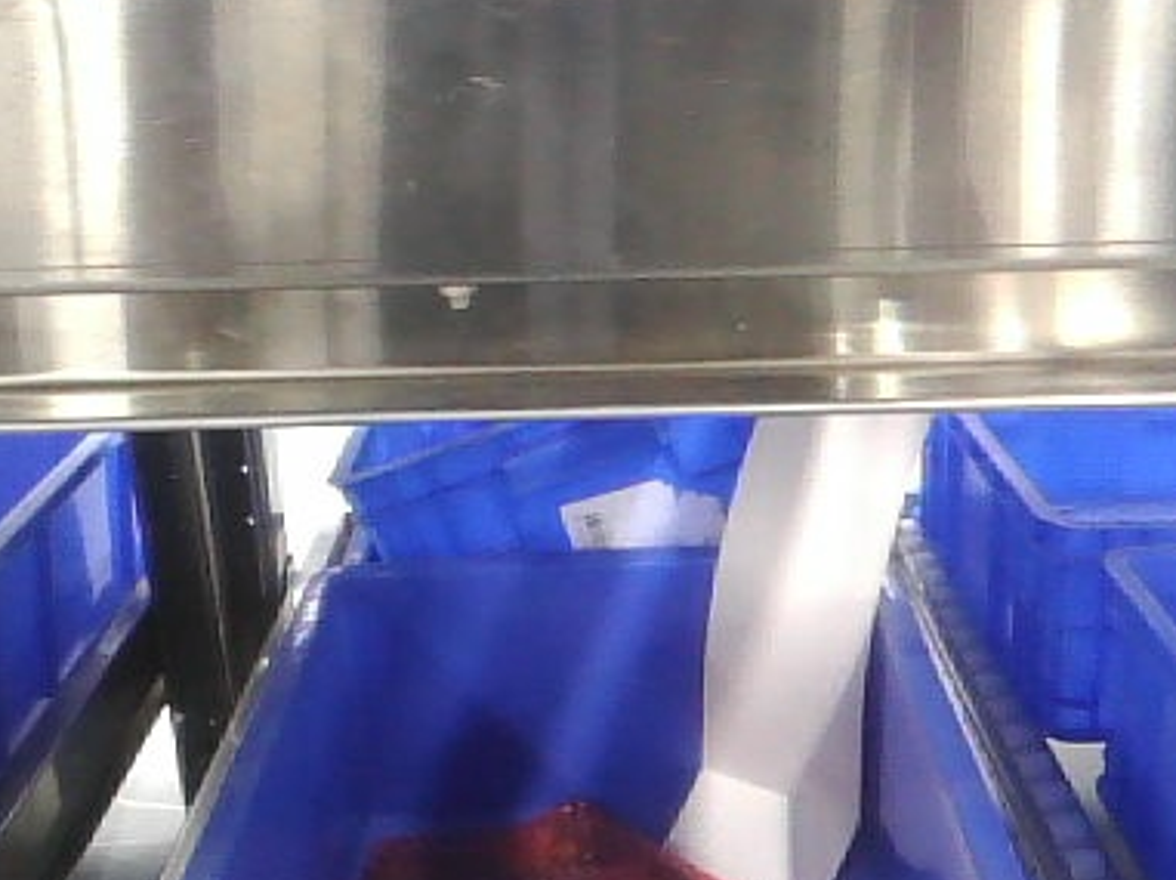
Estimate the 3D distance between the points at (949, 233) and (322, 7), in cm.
13.5
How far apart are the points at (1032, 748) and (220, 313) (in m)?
0.842
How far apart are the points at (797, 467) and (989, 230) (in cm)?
60.5
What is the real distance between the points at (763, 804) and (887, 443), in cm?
23.6
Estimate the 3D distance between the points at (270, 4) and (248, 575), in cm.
105.1
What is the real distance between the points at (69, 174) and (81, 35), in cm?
2.8
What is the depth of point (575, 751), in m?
0.951
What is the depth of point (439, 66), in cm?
30.5
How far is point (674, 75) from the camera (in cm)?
30.6
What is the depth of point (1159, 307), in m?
0.353
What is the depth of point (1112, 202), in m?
0.314
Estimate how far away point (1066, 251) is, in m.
0.317
